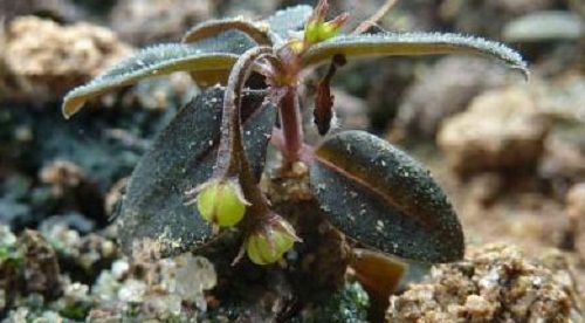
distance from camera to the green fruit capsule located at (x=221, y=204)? 9.9 centimetres
